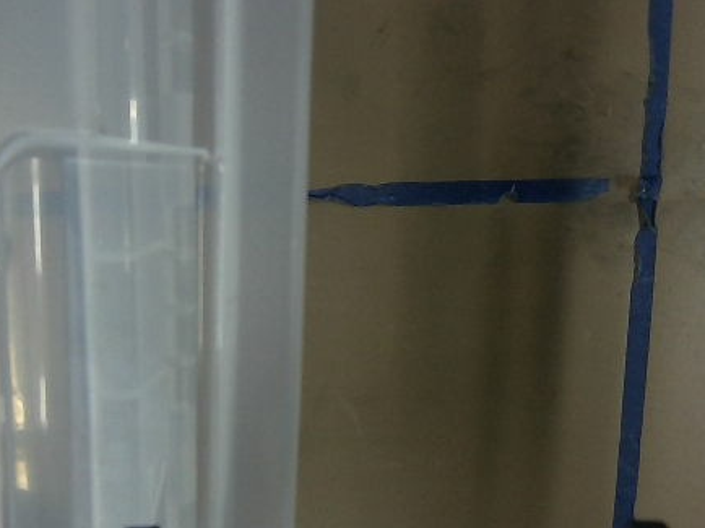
Q: Quick one: depth of point x=356, y=286 in cm?
A: 32.4cm
Q: In this picture, how far from the camera is point x=312, y=257 in cm?
A: 32.0cm
Q: How much distance lies between point x=257, y=213 and point x=312, y=257, point to point in cm?
A: 3.0cm
Q: How far is point x=531, y=163 from me, looking through this camera in cm?
A: 31.9cm
Q: How far would I have to move to get from point x=531, y=163 to point x=450, y=90 in a straight line in cm?
A: 4.6cm
Q: How far from the camera would you say point x=450, y=90 is in cm?
A: 31.1cm
